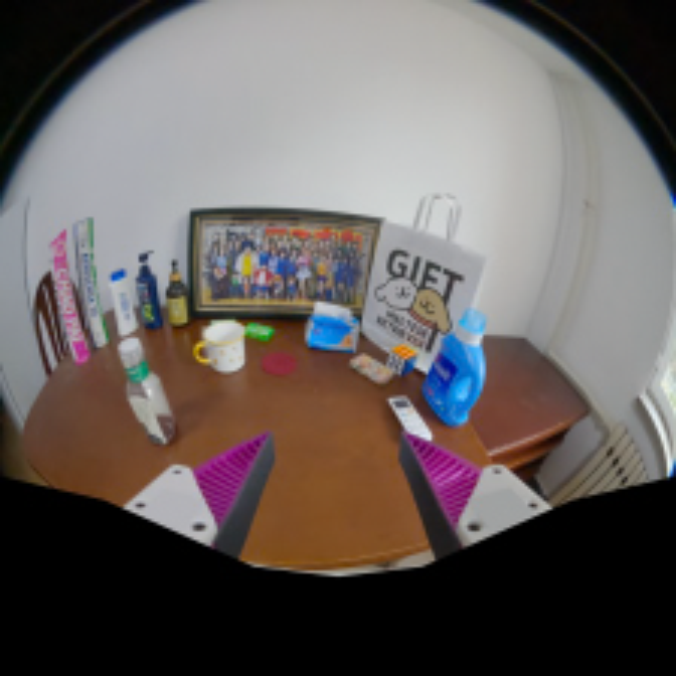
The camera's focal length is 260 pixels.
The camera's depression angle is 31°.
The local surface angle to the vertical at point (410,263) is 2°.
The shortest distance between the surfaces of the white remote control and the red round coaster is 0.234 m.
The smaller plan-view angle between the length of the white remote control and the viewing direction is 19°.
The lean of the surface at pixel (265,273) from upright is 11°.
